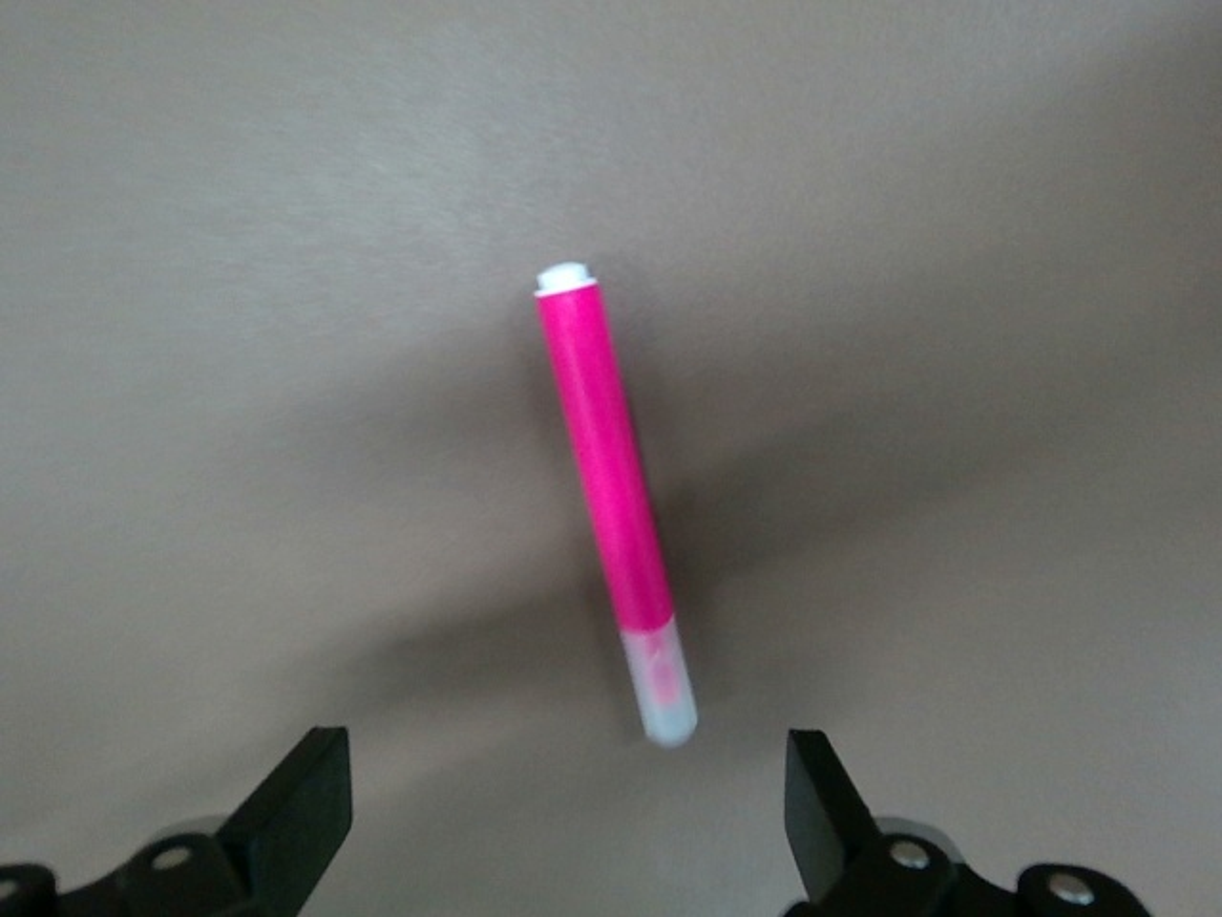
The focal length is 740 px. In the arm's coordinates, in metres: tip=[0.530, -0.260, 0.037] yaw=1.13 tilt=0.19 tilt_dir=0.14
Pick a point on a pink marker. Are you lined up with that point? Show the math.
Pink marker: at (613, 497)
Going straight down, the gripper lands at: (564, 662)
Offset right in the picture ~ 0.013 m
Offset up in the picture ~ 0.050 m
Picture right, in the arm's axes = (cos(yaw), sin(yaw)) = (cos(1.13), sin(1.13)) = (0.427, 0.904)
Picture up, in the arm's axes = (-sin(yaw), cos(yaw)) = (-0.904, 0.427)
Move = offset right * picture right + offset up * picture up = 0.013 * (0.427, 0.904) + 0.050 * (-0.904, 0.427) = (-0.040, 0.033) m
New position = tip + move = (0.530, -0.260) + (-0.040, 0.033) = (0.490, -0.227) m
Distance to move = sqrt((-0.040)**2 + 0.033**2) = 0.052 m
Lined up (within 0.02 m)? 0.052 >= 0.02, so no
